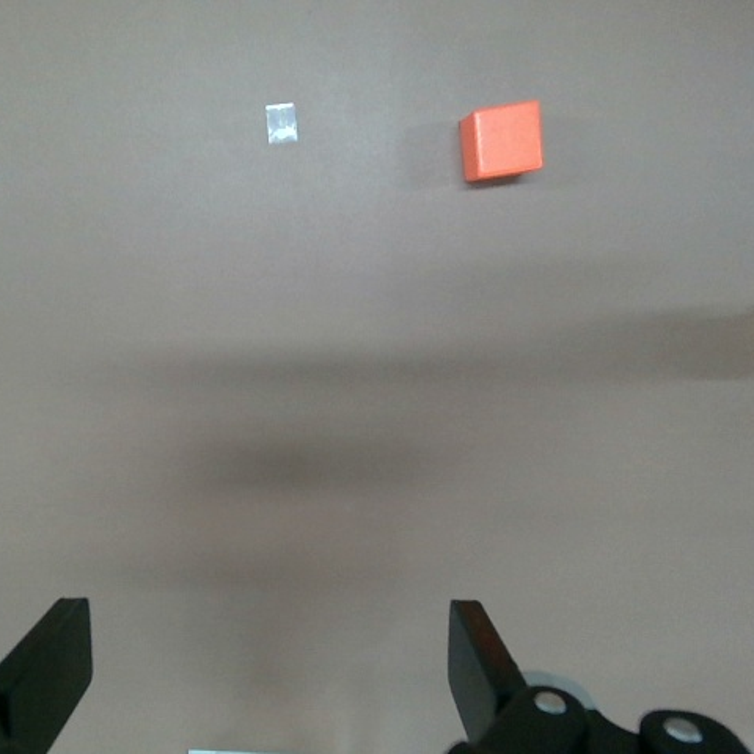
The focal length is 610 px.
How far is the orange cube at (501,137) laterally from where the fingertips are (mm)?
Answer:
156 right
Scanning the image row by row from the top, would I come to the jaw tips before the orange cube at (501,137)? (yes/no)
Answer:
no
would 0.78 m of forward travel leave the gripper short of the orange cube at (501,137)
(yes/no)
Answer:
no
